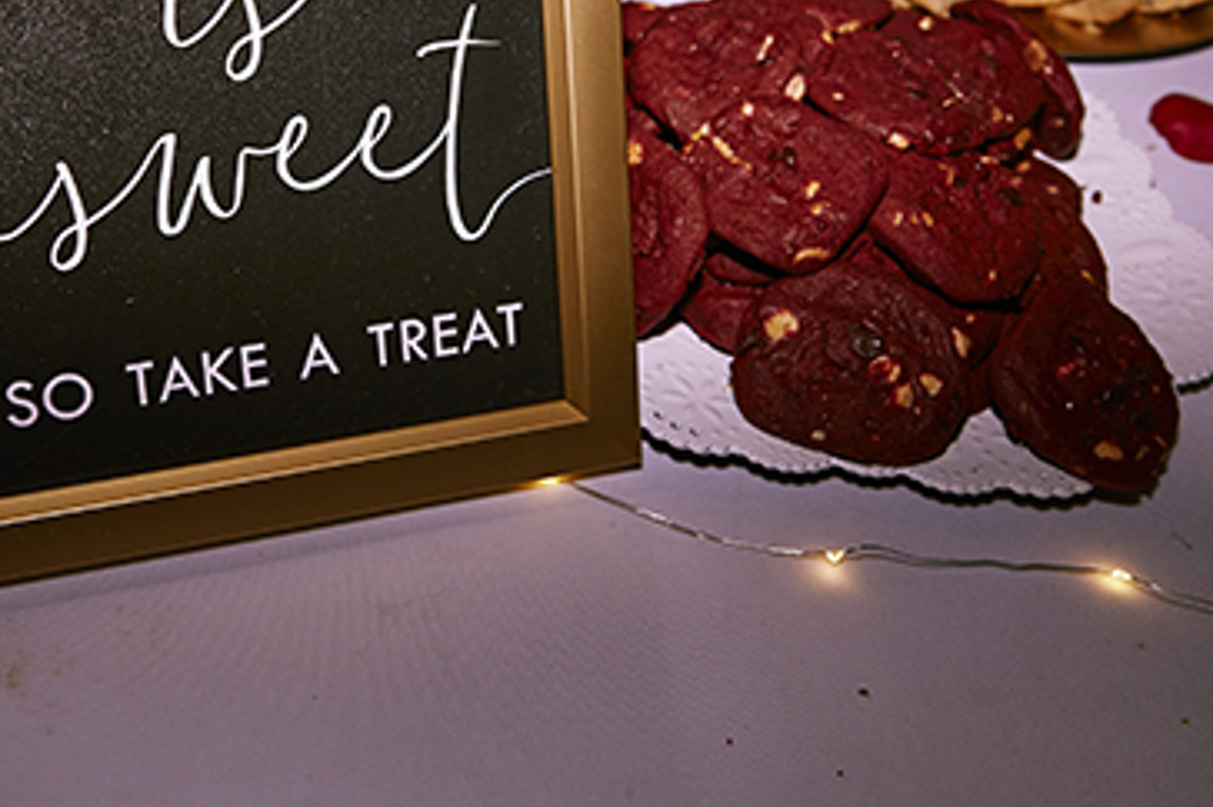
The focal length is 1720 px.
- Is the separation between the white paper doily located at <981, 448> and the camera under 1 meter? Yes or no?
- yes
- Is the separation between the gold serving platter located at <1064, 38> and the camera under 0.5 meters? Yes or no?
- no
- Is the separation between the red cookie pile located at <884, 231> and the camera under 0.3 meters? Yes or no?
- no
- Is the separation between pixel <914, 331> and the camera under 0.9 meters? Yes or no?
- yes
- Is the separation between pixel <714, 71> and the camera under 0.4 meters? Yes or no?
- no
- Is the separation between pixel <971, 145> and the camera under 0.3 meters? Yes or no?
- no
